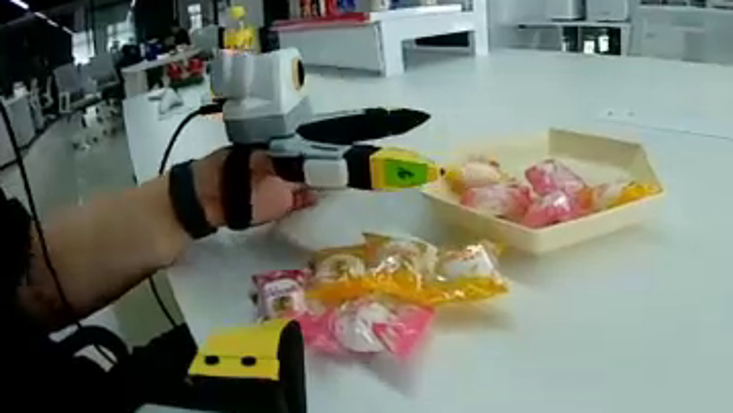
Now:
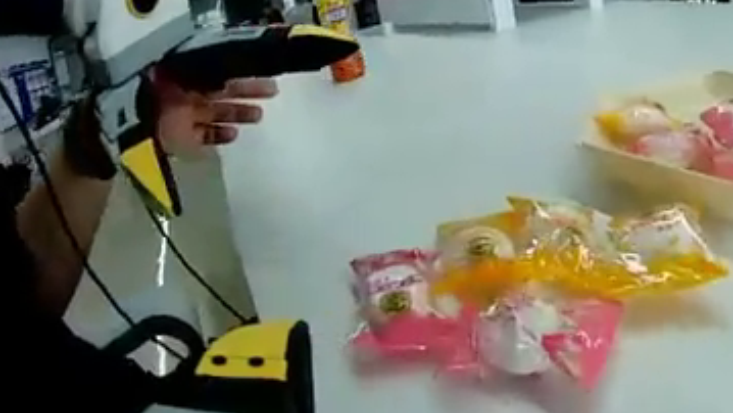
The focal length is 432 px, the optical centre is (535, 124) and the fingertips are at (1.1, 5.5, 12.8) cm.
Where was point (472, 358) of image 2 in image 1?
[331, 341]
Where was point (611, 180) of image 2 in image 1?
[445, 221]
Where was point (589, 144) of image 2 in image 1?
[427, 193]
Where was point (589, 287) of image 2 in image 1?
[412, 297]
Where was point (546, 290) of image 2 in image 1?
[383, 298]
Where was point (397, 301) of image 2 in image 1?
[283, 303]
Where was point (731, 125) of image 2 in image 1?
[544, 181]
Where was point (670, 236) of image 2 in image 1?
[472, 264]
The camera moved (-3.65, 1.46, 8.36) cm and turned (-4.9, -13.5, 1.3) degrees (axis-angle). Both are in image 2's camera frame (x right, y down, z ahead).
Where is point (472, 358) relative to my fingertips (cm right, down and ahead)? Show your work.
In image 1: (331, 341)
Lens distortion: too large to triangulate
Depth ≈ 14.1 cm
Right of the camera ≈ -2.3 cm
Down from the camera ≈ 8.6 cm
Offset = (right, down, depth) - fingertips = (-2.3, 8.6, 14.1) - (1.1, 5.5, 12.8) = (-3.4, 3.1, 1.3) cm
Between the fingers? no
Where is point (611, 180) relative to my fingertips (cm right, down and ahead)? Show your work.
In image 1: (445, 221)
Lens distortion: small
Corrected for the turn = (445, 221) rotated by (4.9, 13.5, -1.3) degrees = (550, 182)
Parallax in x = 550 - 611 = -61 px
Pixels from centre = 550 - 535 = 15 px
Depth = (focal length * move right - pixels from centre * move ahead) / parallax = (432 * (-3.65) - 15 * 8.36) / (-61) = (-1576.8 - 125.4) / (-61) = -1702.2 / (-61) = 27.9 cm
Right of the camera = (x - centre x) * depth / focal length = (611 - 535) * 27.9 / 432 = 4.9 cm
Down from the camera = (y - centre y) * depth / focal length = (180 - 124) * 27.9 / 432 = 3.6 cm
Offset = (right, down, depth) - fingertips = (4.9, 3.6, 27.9) - (1.1, 5.5, 12.8) = (3.8, -1.9, 15.1) cm
Between the fingers? no
